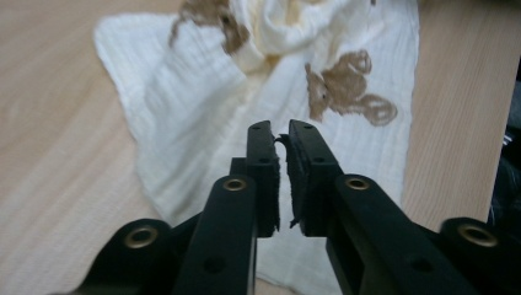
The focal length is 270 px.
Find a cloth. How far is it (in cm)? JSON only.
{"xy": [219, 66], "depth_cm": 19.5}
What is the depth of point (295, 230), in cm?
14.9
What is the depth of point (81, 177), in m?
0.148
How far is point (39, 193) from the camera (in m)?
0.142
